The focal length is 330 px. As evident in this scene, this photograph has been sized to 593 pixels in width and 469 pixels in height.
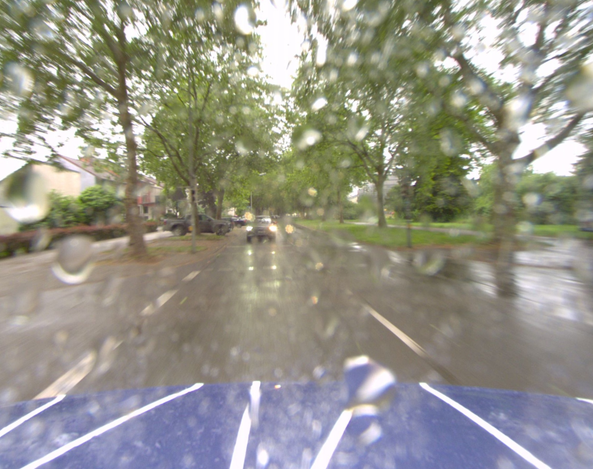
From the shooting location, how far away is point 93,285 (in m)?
8.46

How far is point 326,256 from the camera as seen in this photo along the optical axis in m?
13.8

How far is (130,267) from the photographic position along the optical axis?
10.8 m

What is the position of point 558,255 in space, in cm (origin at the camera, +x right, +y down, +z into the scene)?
(877, 67, 1239)

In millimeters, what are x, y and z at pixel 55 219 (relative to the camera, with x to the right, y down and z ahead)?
(-18038, -1086, 22087)

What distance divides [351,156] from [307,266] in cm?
2337

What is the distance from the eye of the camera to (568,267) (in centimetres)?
1057

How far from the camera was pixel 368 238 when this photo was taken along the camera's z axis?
20664 mm

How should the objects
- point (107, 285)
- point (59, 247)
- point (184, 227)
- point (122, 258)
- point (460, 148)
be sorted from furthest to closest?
point (460, 148) → point (184, 227) → point (59, 247) → point (122, 258) → point (107, 285)

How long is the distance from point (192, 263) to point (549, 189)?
34331 mm

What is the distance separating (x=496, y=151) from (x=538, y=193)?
24.0 metres

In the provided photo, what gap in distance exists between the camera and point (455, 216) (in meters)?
46.9

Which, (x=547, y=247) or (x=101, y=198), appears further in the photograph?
(x=101, y=198)

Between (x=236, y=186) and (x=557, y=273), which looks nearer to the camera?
(x=557, y=273)

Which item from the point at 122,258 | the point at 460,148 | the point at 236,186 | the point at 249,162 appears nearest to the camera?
the point at 122,258

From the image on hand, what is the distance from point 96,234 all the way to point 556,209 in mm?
38236

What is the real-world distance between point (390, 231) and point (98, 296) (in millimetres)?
22344

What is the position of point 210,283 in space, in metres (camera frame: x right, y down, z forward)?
(-2.29, 1.27, 8.29)

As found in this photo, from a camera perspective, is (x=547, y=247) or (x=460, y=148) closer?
(x=547, y=247)

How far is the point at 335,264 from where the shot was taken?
1179cm

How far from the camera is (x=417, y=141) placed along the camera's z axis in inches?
943

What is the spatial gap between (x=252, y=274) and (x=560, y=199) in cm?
3338

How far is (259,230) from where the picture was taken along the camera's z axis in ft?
67.9
